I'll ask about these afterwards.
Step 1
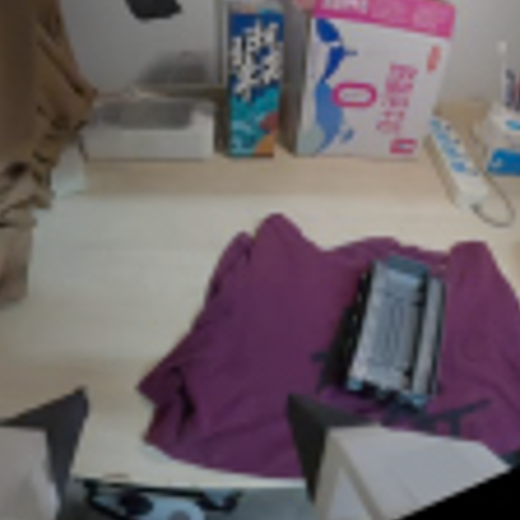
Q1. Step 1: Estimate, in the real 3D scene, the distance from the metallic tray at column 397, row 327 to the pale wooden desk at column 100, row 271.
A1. Looks like 34.5 cm.

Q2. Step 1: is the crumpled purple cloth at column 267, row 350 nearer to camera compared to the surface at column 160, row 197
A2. Yes

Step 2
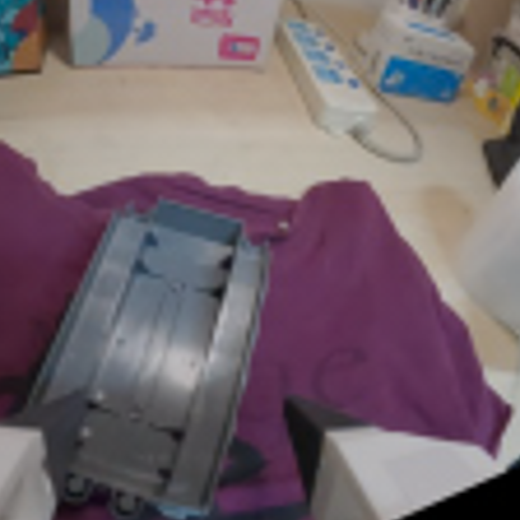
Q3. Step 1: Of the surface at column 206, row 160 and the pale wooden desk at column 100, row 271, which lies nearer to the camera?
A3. I'd say the pale wooden desk at column 100, row 271.

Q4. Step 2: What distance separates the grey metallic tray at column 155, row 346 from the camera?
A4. Approximately 21.3 cm.

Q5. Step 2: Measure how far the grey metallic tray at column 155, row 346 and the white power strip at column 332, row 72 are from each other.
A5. My estimate is 35.0 cm.

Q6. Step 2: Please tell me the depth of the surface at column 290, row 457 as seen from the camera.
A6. I'd estimate 20.7 cm.

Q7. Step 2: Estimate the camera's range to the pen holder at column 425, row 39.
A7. 42.0 cm from the camera.

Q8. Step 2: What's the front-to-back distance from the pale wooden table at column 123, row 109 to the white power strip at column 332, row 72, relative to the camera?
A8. Estimated 6.6 cm.

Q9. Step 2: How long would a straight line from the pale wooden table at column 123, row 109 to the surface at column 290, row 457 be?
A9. I'd say 32.1 cm.

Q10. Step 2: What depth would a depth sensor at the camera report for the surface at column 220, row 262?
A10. I'd say 25.2 cm.

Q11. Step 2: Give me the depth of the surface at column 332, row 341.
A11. The depth is 25.4 cm.

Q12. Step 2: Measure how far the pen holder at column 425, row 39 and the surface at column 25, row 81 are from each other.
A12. It comes to 47.1 cm.

